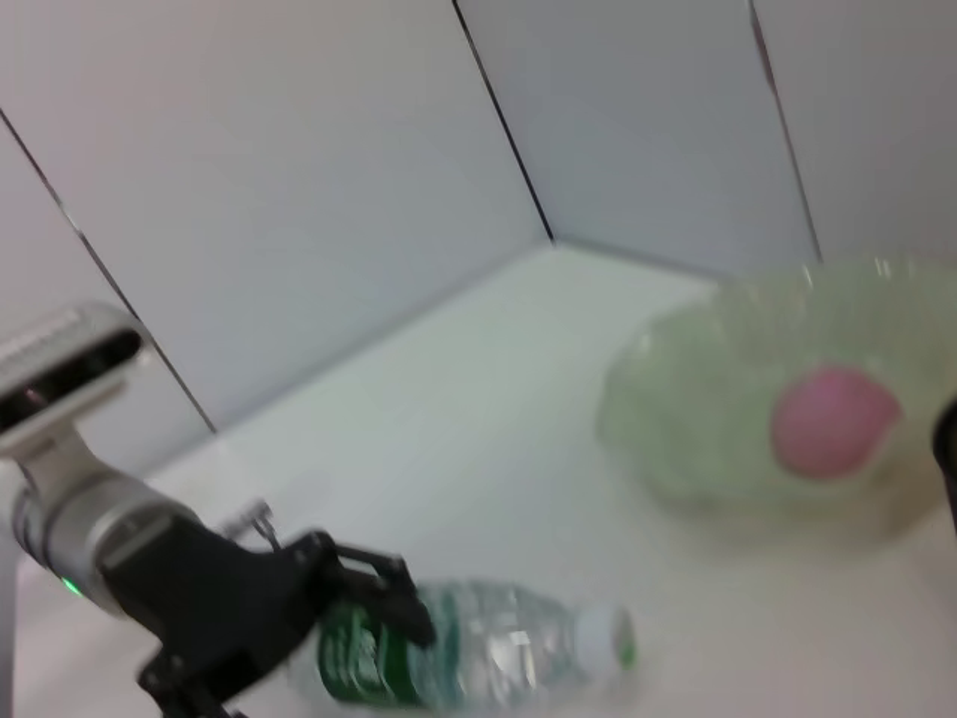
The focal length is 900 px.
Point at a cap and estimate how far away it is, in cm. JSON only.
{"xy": [606, 651], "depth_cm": 39.2}
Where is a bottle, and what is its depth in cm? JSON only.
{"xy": [510, 646], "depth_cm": 41.2}
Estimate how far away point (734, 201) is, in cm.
65.2
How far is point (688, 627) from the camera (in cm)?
43.3
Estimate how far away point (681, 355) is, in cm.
57.8
